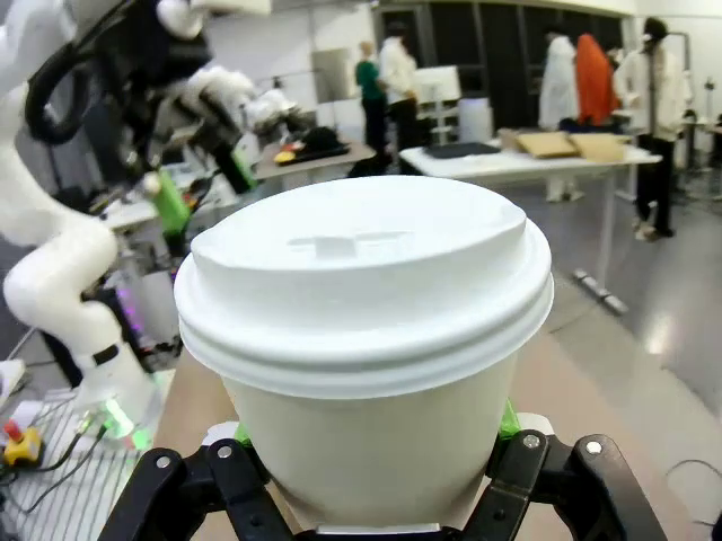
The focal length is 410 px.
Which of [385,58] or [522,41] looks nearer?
[385,58]

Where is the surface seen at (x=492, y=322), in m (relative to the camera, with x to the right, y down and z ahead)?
(0.022, 0.007, 0.066)

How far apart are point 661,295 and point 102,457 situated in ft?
9.075

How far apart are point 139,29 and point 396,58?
401.0 centimetres

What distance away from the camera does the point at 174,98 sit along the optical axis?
266 millimetres

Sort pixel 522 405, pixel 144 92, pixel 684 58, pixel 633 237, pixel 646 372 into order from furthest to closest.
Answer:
1. pixel 684 58
2. pixel 633 237
3. pixel 646 372
4. pixel 522 405
5. pixel 144 92

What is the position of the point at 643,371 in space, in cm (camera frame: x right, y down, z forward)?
(134.3, 44.0, 160.3)

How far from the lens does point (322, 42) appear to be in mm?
5263

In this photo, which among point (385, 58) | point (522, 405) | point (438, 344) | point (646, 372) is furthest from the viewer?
point (385, 58)

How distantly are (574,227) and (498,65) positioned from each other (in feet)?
12.577

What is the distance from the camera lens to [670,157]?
7.767 ft

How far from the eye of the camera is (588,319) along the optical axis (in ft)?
6.672

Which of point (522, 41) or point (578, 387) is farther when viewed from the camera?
point (522, 41)

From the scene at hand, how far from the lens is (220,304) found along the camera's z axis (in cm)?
7.4

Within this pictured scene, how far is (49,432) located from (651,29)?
3.384 metres

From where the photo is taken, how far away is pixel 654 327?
1843 millimetres

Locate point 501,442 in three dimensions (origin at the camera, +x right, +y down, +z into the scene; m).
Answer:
(0.038, 0.045, 0.102)

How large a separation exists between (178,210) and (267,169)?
6.046ft

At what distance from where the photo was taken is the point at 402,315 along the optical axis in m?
0.065

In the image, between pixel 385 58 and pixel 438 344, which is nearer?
pixel 438 344

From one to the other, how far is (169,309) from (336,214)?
8.028 feet

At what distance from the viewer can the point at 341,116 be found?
18.834 ft

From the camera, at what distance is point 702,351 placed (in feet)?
5.184
